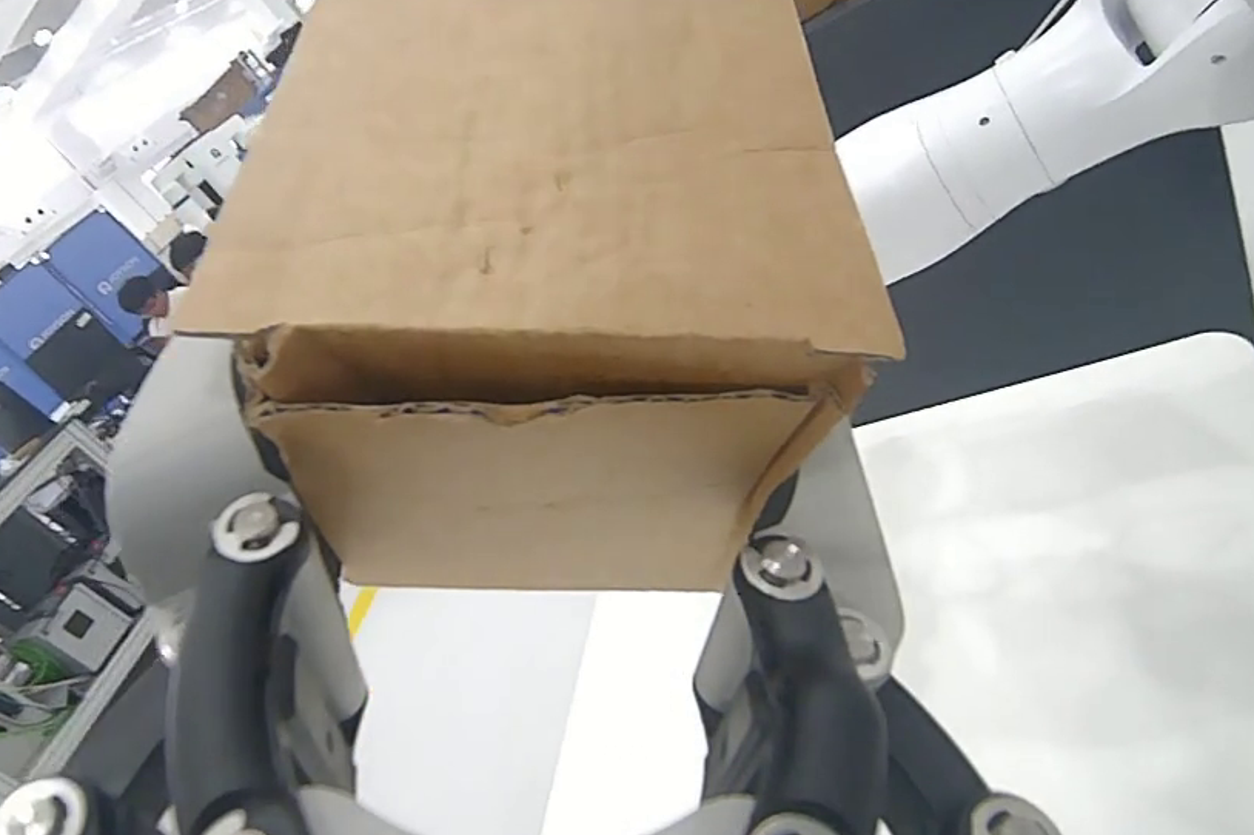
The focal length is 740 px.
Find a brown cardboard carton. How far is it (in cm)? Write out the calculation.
Position in the image: (543, 278)
Edge pixels: (195, 278), (885, 291)
Apparent span = sqrt((885 - 195)^2 + (291 - 278)^2) = 690 px
Real span: about 8.2 cm
Depth = focal length * real span / apparent span = 740 * 8.2 / 690 = 8.8 cm
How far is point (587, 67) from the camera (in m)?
0.107
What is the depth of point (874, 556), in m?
0.092
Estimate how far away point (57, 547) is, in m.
3.399
